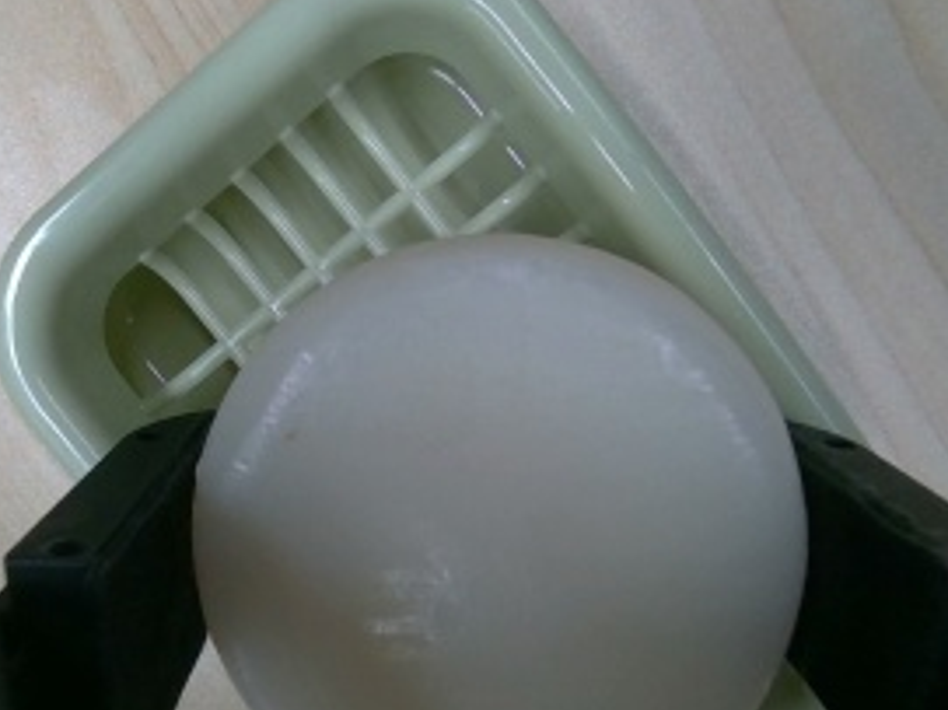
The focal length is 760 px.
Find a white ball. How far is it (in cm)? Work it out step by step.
Location: (501, 533)
Opposite edges: (197, 529), (802, 529)
Apparent size = 802 − 197 = 605 px
Actual size ≈ 6.2 cm
Depth = focal length × actual size / apparent size = 760 × 6.2 / 605 = 7.8 cm
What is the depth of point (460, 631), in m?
0.075
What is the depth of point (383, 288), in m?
0.075
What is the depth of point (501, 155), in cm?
10.8
